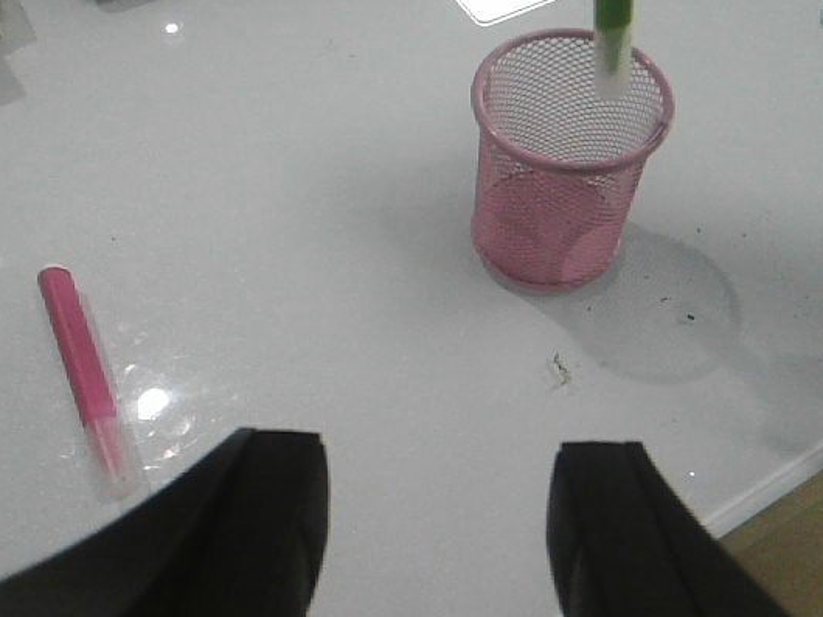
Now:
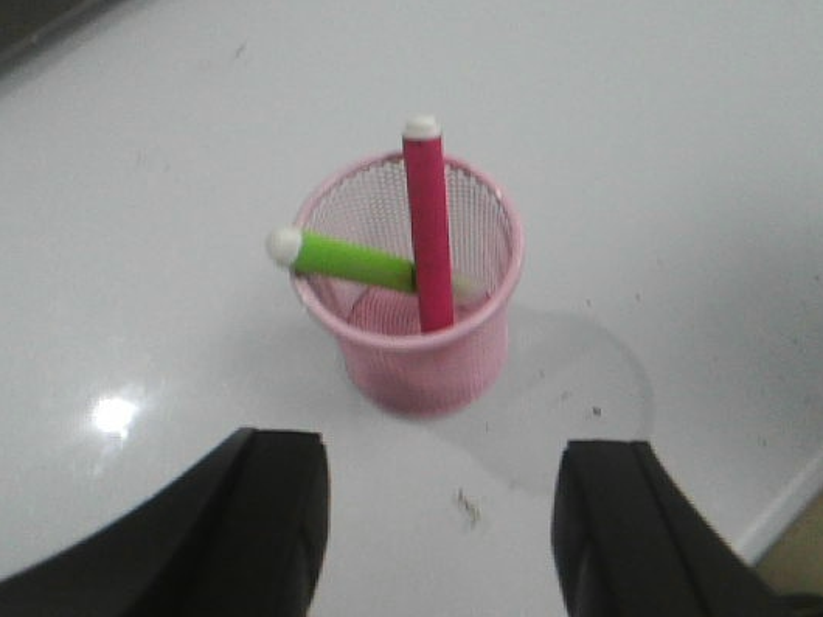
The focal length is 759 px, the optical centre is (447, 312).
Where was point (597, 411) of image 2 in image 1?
[691, 317]
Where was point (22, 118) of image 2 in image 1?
[229, 2]
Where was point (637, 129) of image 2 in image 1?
[764, 107]
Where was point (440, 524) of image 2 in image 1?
[532, 378]
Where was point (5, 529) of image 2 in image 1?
[154, 303]
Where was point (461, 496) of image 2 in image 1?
[557, 360]
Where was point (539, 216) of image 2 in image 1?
[664, 158]
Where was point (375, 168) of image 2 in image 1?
[551, 46]
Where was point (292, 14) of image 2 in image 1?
out of view
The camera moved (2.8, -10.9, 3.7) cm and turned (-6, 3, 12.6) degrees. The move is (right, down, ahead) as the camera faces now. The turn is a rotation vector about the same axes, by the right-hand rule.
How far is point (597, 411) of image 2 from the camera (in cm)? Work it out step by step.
Same point in image 1: (691, 317)
Lens distortion: small
Without the rotation = (691, 317) rotated by (6, -3, -12.6) degrees = (637, 190)
Disparity in y = 190 - 411 = -221 px
Pixels from centre = 190 - 312 = -122 px
Depth = (focal length * move down - pixels from centre * move ahead) / disparity = (759 * (-10.9) - (-122) * 3.7) / (-221) = (-8273.1 - (-451.4)) / (-221) = -7821.7 / (-221) = 35.4 cm
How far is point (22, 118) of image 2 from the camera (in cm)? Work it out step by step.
Same point in image 1: (229, 2)
Lens distortion: small
Without the rotation = (229, 2) rotated by (6, -3, -12.6) degrees = (98, -37)
Disparity in y = -37 - 118 = -155 px
Pixels from centre = -37 - 312 = -349 px
Depth = (focal length * move down - pixels from centre * move ahead) / disparity = (759 * (-10.9) - (-349) * 3.7) / (-155) = (-8273.1 - (-1291.3)) / (-155) = -6981.8 / (-155) = 45.0 cm
